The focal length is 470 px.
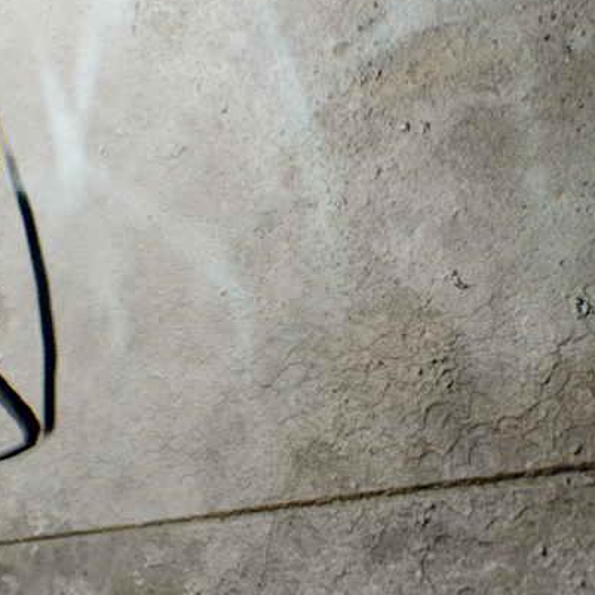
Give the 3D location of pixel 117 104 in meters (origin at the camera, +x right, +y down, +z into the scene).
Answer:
(-0.50, -0.54, 1.42)

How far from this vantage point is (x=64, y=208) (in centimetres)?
154

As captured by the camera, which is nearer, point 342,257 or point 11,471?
point 342,257

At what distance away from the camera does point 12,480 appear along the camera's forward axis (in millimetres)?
1457

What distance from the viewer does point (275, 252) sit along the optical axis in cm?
116

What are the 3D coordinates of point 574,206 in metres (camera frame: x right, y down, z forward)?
(0.52, -0.17, 0.84)

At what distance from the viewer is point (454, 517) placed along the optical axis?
0.79 metres

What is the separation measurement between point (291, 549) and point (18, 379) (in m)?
1.09

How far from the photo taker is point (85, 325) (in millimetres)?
1460

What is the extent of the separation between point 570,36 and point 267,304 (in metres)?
0.84

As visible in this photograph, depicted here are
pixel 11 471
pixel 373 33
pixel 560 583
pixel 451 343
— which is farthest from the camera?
pixel 11 471

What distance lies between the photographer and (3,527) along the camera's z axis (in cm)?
141

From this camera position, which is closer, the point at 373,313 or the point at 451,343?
the point at 451,343

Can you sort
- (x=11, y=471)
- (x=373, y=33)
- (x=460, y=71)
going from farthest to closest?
(x=11, y=471)
(x=373, y=33)
(x=460, y=71)

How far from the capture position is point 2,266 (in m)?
1.67

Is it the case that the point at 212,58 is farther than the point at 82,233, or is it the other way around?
the point at 82,233

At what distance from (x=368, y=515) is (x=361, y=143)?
790 millimetres

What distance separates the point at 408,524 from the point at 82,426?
0.96 metres

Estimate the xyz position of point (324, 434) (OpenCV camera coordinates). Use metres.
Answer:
(0.06, 0.29, 0.98)

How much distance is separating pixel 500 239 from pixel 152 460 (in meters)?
0.96

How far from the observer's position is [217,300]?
1.23 metres

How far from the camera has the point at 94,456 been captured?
131 cm

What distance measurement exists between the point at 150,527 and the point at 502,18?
4.43 feet
